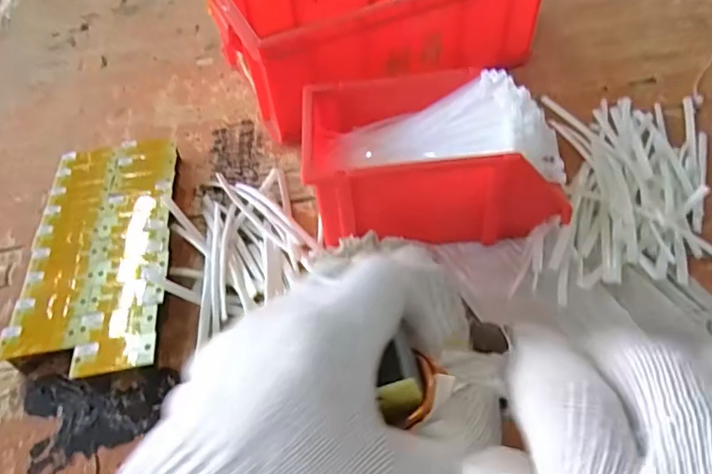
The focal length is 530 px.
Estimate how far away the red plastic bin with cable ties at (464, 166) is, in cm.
54.7
